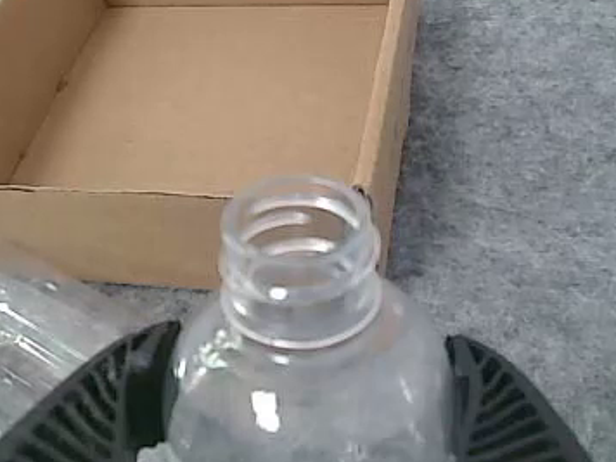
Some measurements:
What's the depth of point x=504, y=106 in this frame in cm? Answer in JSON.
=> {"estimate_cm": 29.2}
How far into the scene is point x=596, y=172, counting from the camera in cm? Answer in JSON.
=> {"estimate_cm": 26.8}
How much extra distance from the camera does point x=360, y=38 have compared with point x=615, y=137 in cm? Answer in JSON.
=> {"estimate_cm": 5.3}
